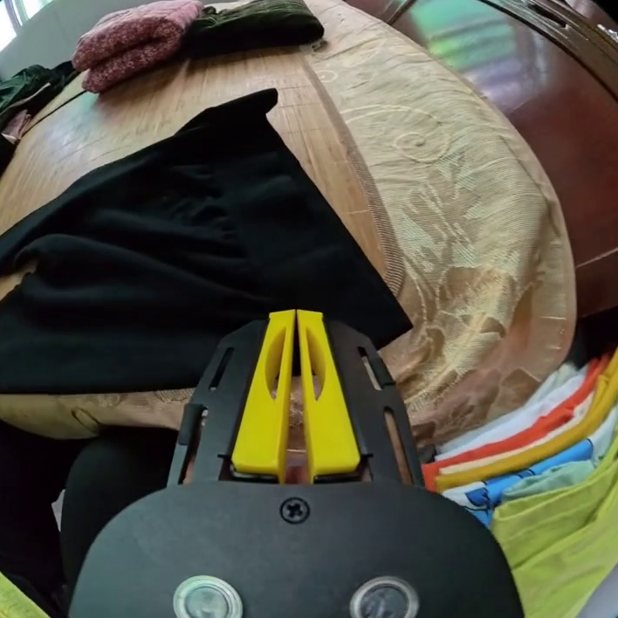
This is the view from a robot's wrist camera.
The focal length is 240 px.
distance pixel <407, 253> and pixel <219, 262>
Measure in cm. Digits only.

16.6

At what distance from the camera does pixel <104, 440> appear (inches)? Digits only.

6.6

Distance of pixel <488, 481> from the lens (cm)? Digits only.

10.9

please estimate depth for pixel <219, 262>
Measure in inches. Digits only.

7.7

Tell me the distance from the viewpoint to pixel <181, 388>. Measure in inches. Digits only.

7.1

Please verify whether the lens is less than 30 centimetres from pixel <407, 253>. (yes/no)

Yes.

